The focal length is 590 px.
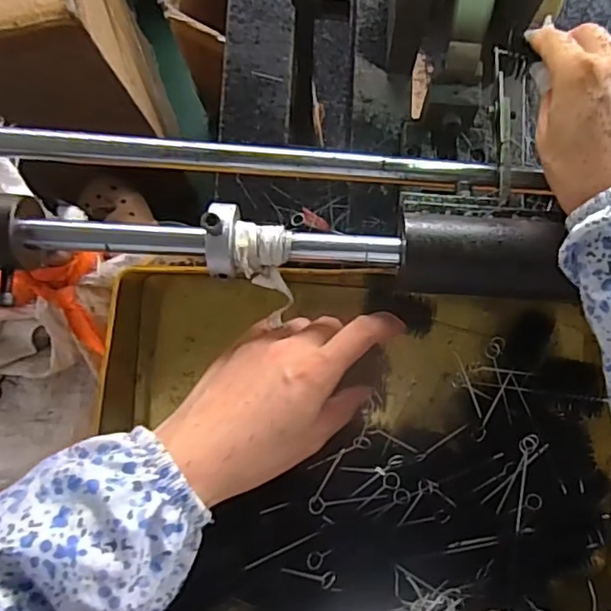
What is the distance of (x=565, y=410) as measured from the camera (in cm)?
37.4

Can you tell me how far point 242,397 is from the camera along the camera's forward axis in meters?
0.291

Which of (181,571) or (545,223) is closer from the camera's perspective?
(181,571)

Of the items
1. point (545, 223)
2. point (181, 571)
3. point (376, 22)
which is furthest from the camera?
point (376, 22)

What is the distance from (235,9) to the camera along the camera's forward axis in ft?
1.508

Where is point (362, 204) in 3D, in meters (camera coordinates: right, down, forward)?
(0.045, -0.070, 0.417)

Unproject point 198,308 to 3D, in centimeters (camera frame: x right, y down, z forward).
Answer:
(-6.5, 0.4, 41.0)

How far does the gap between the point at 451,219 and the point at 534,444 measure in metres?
0.158

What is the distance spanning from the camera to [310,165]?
336mm

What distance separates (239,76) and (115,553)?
33.8 cm

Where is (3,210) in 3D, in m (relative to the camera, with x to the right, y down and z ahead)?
(-0.137, -0.044, 0.311)

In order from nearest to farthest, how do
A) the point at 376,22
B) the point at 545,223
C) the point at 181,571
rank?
the point at 181,571, the point at 545,223, the point at 376,22

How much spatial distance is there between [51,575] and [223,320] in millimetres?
196

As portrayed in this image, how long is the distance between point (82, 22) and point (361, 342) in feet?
1.496

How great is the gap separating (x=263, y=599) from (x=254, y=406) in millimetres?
164

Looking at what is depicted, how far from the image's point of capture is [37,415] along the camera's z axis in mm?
422

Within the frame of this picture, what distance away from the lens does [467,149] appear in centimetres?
40.0

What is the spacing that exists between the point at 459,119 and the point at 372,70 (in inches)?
3.33

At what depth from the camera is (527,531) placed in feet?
1.144

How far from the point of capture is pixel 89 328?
39.1 centimetres

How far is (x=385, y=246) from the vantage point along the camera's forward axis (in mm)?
314
